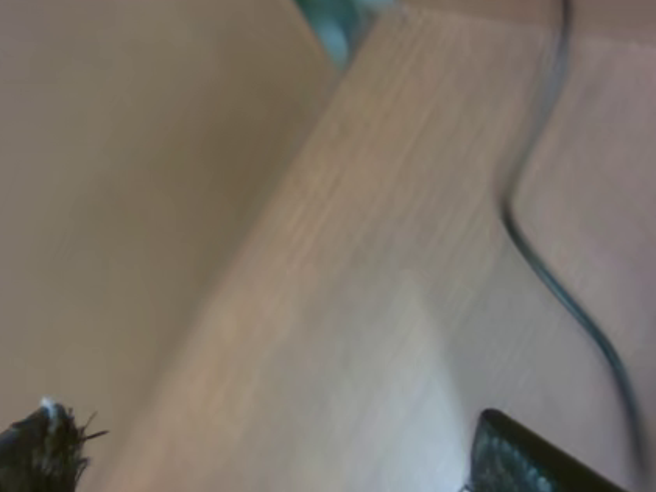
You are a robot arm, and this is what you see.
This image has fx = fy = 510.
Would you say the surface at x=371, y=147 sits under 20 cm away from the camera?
Nope.
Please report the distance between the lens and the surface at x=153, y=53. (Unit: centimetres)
About 28.3 cm.
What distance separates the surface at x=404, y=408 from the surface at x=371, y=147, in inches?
About 7.0 in.
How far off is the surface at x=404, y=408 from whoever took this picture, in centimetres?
About 30.4 cm.
